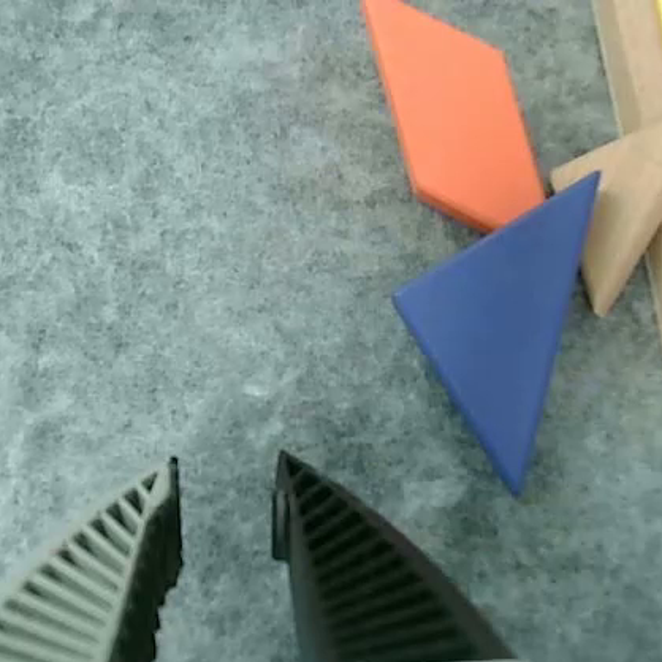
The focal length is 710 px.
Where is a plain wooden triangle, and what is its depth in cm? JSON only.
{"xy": [650, 165], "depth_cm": 14.4}
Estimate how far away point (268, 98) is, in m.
0.17
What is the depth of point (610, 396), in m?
0.15
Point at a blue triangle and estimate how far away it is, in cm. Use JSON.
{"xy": [483, 315], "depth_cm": 14.4}
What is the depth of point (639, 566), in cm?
14.4
